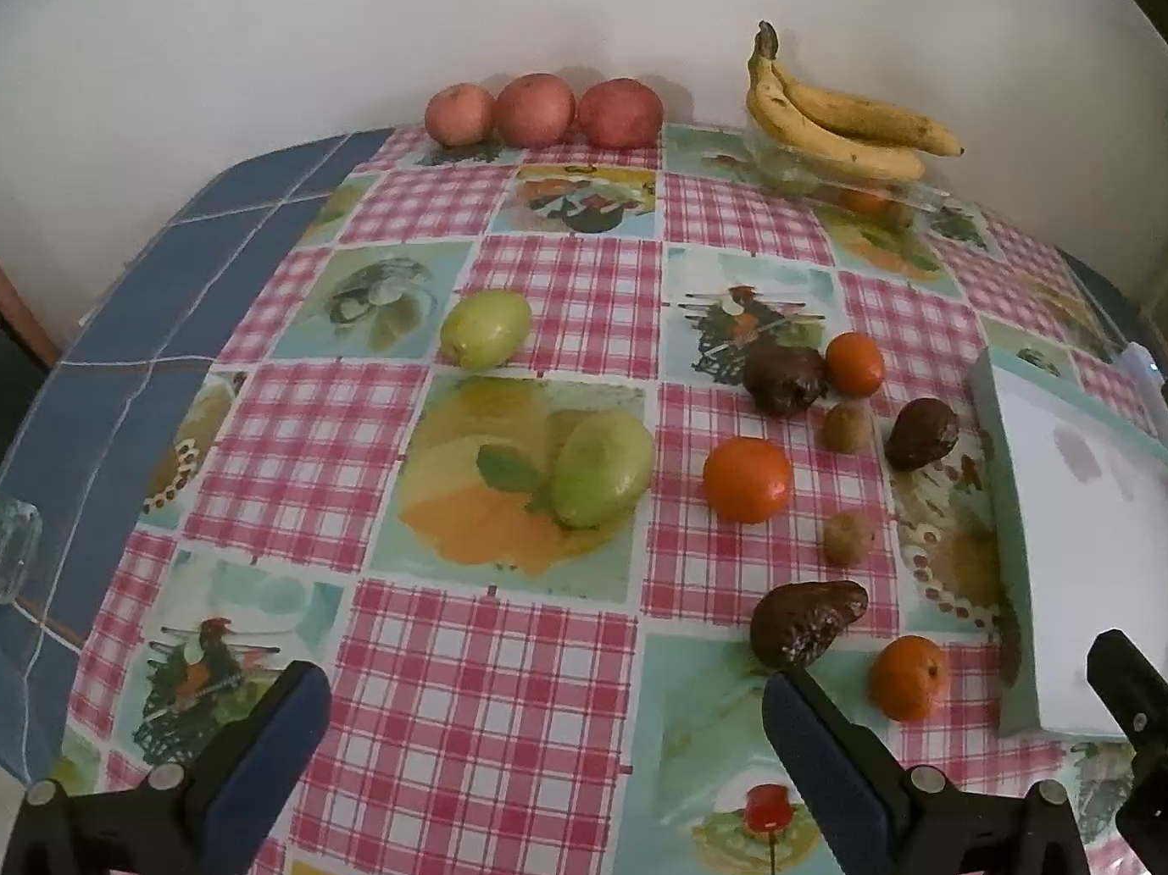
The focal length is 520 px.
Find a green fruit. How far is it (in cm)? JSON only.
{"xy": [601, 473], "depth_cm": 20.5}
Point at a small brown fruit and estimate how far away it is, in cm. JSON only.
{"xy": [851, 534], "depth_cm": 19.4}
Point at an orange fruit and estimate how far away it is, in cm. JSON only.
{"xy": [747, 473], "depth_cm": 19.9}
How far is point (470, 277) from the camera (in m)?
0.308
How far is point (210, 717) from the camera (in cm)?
18.9
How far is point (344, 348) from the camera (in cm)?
28.9
